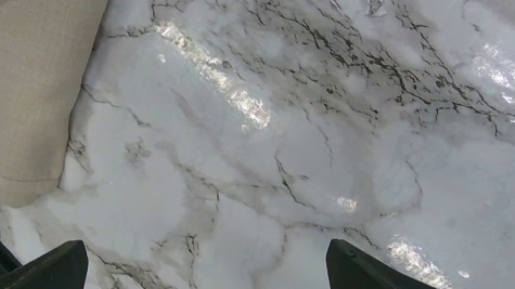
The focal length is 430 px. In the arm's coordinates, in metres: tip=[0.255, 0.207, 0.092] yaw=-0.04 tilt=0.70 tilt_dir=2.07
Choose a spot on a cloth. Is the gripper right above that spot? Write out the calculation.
Cloth: at (17, 56)
Going straight down, the gripper lands at: (269, 192)
Offset right in the image ≈ -0.127 m
Offset up in the image ≈ 0.069 m
Image right, in the arm's axes = (cos(yaw), sin(yaw)) = (cos(-0.04), sin(-0.04)) = (0.999, -0.040)
Image up, in the arm's axes = (-sin(yaw), cos(yaw)) = (0.040, 0.999)
Move = offset right × image right + offset up × image up = -0.127 × (0.999, -0.040) + 0.069 × (0.040, 0.999) = (-0.124, 0.074) m
New position = tip + move = (0.255, 0.207) + (-0.124, 0.074) = (0.131, 0.281) m
Length of the move = √((-0.124)² + 0.074²) = 0.144 m
Lined up (within 0.02 m)? 0.144 ≥ 0.02, so no
